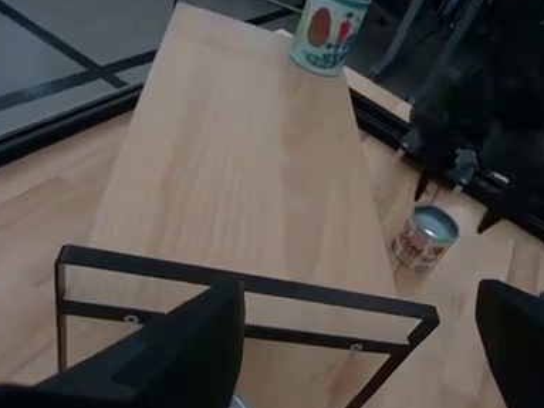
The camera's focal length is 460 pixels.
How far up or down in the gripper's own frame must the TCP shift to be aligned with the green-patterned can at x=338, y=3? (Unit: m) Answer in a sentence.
The up/down offset of the green-patterned can at x=338, y=3 from the tool axis, in the end effector's frame, is 0.106 m up.

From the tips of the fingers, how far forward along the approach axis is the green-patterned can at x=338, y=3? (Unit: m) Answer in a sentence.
The forward offset of the green-patterned can at x=338, y=3 from the gripper's fingertips along the gripper's axis is 0.411 m.

